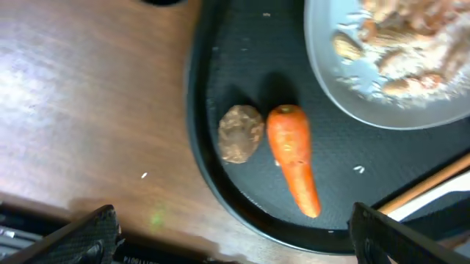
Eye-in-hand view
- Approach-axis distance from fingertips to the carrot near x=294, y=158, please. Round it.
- 9cm ahead.
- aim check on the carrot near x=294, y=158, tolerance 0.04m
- no
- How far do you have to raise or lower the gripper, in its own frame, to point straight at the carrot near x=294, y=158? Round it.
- Move 3cm down.
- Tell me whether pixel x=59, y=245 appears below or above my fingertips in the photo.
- Pixel x=59, y=245 appears below the fingertips in the photo.
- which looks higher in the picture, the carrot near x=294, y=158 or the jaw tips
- In the picture, the carrot near x=294, y=158 appears higher than the jaw tips.
